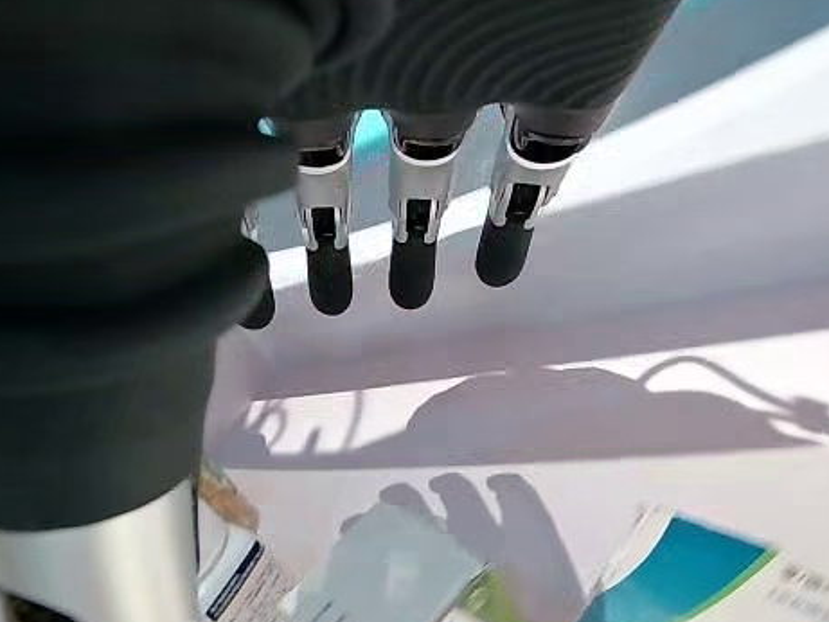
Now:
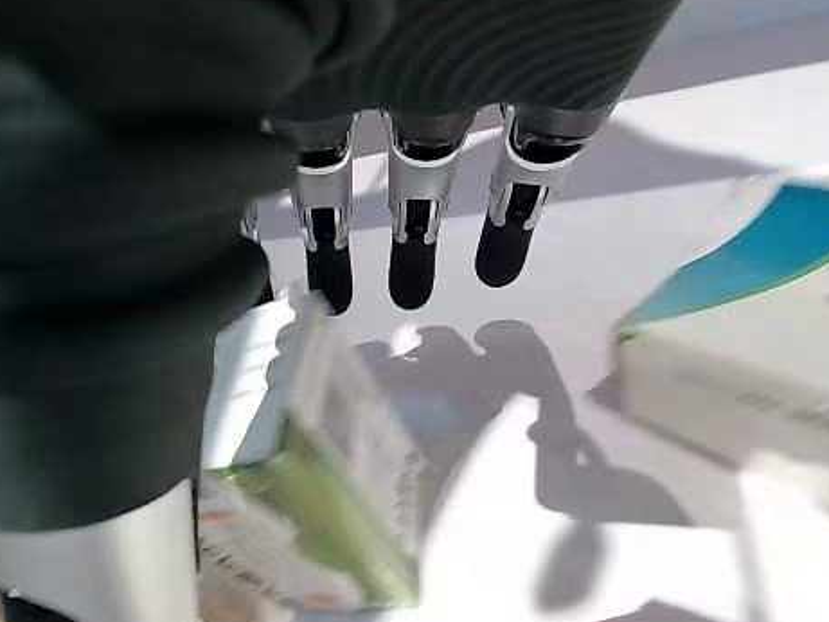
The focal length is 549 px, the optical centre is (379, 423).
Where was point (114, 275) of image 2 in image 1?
on the gripper
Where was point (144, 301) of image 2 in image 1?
on the gripper
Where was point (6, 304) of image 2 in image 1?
on the gripper
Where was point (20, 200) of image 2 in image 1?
on the gripper
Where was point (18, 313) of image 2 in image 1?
on the gripper
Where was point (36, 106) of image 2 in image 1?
on the gripper
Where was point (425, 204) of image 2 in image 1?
on the gripper
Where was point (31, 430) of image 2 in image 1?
on the gripper
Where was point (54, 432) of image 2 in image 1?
on the gripper
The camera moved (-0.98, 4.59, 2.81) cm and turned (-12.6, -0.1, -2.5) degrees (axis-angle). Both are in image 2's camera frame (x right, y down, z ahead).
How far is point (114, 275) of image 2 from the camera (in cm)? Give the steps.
Match in image 1: it moves with the camera, so can't triangulate
Depth ≈ 3.8 cm
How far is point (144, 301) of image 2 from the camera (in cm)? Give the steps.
Match in image 1: it moves with the camera, so can't triangulate
Depth ≈ 4.0 cm
